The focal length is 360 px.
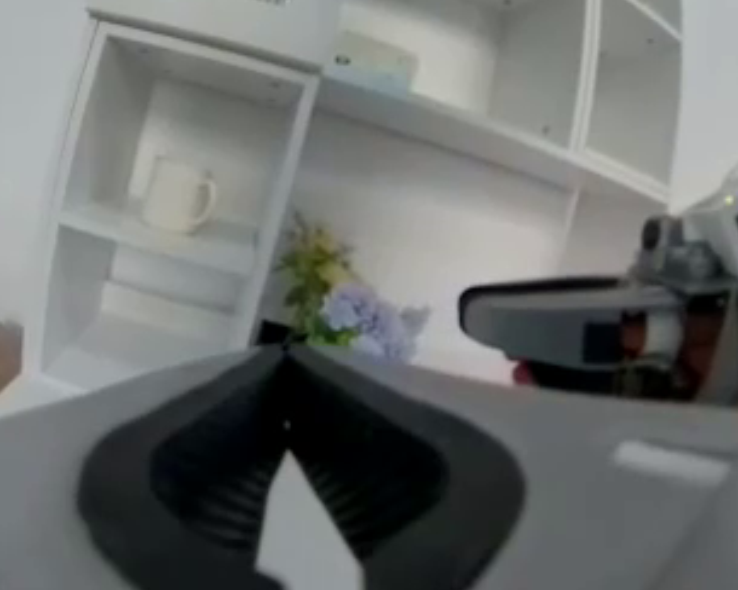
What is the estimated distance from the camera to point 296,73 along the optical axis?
0.362m

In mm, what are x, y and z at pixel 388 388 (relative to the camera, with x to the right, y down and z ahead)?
(5, 23, 96)

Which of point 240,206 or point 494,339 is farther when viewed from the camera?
point 240,206

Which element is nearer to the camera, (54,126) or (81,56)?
(81,56)

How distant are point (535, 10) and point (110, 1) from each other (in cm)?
72.9

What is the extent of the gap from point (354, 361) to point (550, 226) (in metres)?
0.881

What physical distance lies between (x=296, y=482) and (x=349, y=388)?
0.467m

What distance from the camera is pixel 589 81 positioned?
1.616ft

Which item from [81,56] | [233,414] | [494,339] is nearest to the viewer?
[233,414]

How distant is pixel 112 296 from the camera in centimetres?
58.8

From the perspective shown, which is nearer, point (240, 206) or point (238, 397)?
point (238, 397)

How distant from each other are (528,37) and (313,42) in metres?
0.486

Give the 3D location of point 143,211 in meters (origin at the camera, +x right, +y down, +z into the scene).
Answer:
(-0.292, -0.096, 0.410)

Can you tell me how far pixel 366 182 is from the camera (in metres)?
0.683

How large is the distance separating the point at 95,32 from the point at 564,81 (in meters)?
0.694

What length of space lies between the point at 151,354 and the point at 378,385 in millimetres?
596

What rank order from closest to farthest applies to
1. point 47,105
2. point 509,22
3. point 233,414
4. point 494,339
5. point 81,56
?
point 233,414 → point 494,339 → point 81,56 → point 47,105 → point 509,22

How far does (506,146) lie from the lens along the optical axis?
54.6 centimetres

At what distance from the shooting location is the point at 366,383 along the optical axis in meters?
0.097

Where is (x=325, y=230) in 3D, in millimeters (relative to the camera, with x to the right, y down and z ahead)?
(-80, -119, 691)

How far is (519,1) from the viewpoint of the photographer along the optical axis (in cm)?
56.9

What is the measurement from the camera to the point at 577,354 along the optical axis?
7.18 inches

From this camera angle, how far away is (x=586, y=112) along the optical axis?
0.509 meters
